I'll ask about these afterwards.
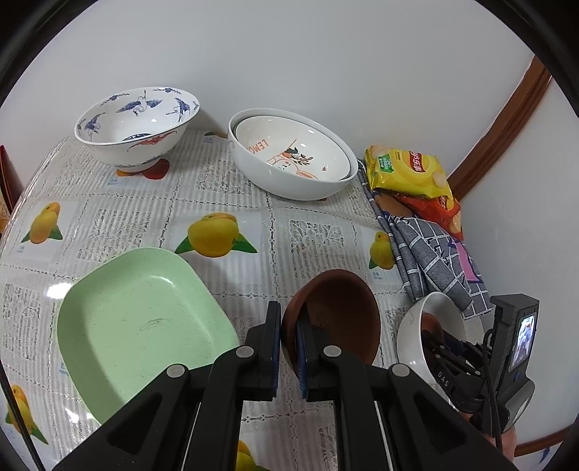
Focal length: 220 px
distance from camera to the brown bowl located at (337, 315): 13.2 centimetres
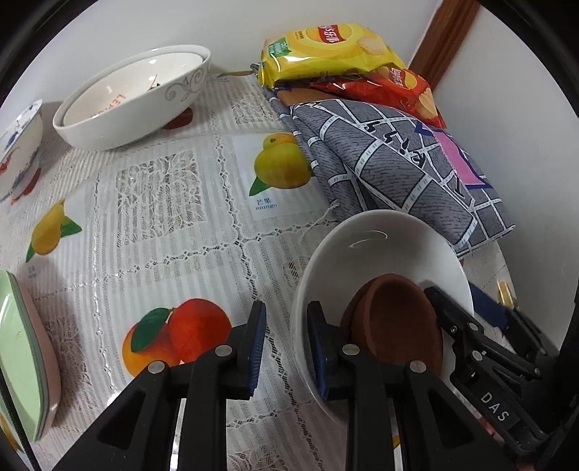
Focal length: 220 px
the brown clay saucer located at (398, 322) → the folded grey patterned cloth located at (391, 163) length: 10.3 centimetres
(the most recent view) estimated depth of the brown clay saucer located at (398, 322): 11.9 centimetres
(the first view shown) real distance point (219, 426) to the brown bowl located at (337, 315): 10.2 centimetres
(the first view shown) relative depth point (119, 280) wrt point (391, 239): -17.7 centimetres
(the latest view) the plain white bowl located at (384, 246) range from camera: 12.7 centimetres
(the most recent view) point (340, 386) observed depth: 6.3 centimetres
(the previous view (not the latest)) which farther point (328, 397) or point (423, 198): point (423, 198)
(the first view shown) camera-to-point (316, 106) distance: 34.2 centimetres
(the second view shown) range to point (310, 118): 16.2 centimetres
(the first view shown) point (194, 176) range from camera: 27.5 centimetres
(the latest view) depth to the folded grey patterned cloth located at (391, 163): 12.8 centimetres
